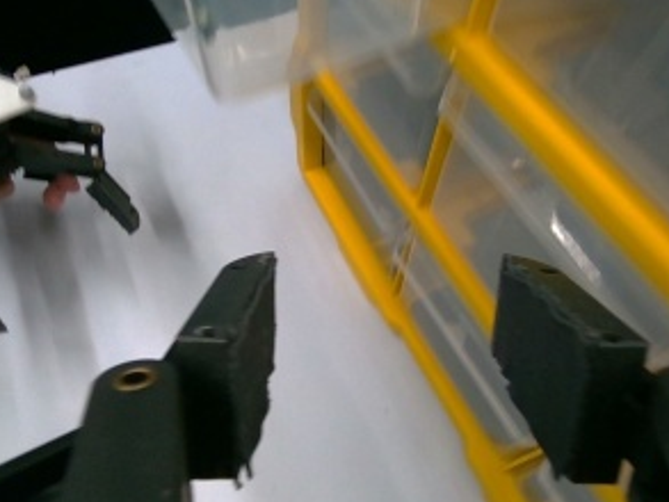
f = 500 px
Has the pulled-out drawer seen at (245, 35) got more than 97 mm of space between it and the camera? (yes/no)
Yes.
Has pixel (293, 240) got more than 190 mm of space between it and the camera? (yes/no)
Yes.
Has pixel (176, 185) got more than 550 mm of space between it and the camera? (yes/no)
No.
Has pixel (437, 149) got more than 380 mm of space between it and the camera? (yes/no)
No.
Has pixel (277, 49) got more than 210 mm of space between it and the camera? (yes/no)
No.
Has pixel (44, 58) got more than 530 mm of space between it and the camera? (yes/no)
Yes.
